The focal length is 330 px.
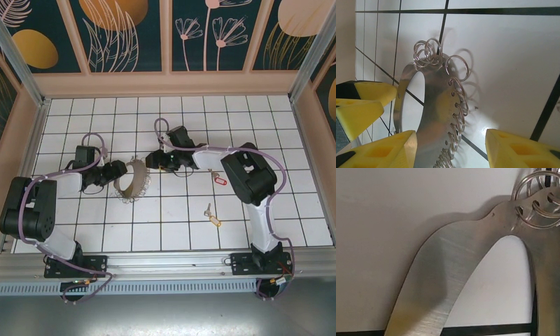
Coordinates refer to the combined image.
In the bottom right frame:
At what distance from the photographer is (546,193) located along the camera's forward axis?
13.8 centimetres

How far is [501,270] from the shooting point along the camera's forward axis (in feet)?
0.420

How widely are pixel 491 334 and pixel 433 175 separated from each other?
0.063 metres

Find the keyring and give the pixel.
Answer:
(443,271)

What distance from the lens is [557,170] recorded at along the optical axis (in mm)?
144

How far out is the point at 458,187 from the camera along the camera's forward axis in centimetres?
11.6

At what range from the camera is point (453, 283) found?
0.115m

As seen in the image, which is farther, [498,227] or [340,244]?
[498,227]

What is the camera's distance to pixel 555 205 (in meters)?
0.141

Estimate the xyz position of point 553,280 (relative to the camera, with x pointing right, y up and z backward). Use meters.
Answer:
(0.047, -0.012, -0.145)

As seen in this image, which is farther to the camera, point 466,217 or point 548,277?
point 548,277

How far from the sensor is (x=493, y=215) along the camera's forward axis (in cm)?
12.5

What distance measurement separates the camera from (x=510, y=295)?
0.132 m

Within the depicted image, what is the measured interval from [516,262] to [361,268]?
0.064m

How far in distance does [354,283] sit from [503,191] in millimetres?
66

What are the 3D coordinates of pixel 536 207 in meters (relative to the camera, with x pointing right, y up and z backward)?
(0.036, 0.018, -0.134)

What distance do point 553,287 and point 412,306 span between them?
0.070m

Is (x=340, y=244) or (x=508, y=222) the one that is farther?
(x=508, y=222)
